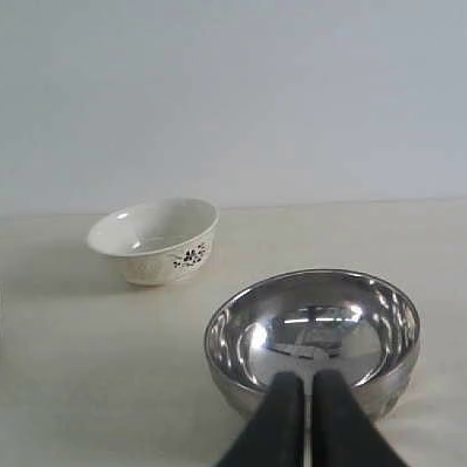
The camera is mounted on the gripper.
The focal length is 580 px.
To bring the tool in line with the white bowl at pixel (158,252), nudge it left.
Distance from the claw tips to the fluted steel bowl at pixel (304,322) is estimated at 0.292m.
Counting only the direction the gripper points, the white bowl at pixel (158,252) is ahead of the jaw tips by 0.385m.
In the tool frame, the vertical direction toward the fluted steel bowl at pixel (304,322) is down.
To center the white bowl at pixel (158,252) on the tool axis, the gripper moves 0.132m to the left and 0.103m down.
